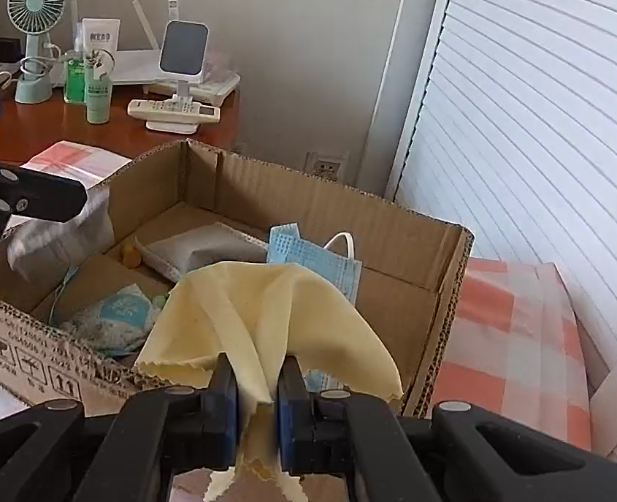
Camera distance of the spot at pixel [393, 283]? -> Around 43.2 cm.
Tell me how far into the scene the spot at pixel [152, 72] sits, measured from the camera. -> That's 82.8 cm.
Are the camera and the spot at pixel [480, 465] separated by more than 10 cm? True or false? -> false
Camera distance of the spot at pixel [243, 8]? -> That's 93.8 cm.
